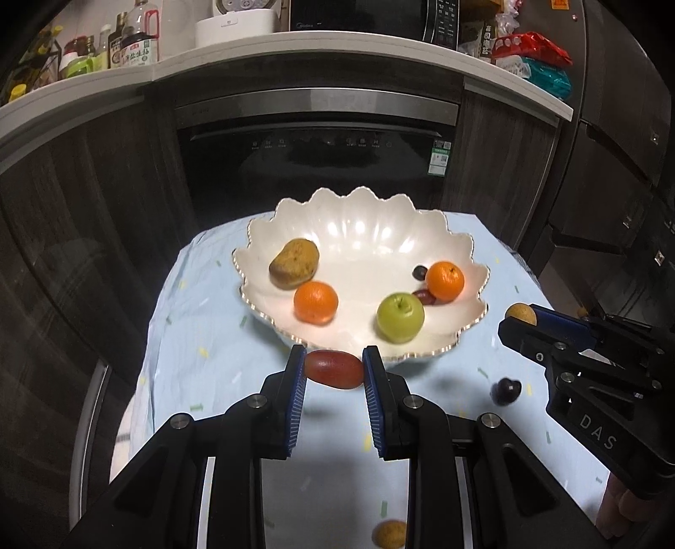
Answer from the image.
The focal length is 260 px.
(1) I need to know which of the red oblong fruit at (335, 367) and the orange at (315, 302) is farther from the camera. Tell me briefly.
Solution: The orange, I'd say.
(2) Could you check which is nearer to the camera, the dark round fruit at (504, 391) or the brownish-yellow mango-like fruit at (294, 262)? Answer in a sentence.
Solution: The dark round fruit is nearer.
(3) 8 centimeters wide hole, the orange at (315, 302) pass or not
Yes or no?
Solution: yes
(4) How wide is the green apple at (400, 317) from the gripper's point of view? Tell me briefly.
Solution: Around 4.9 centimeters, I'd say.
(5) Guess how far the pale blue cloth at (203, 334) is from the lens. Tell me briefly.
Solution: Close to 26.0 centimeters.
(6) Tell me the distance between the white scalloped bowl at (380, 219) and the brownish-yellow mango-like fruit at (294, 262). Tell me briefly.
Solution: Close to 15.9 centimeters.
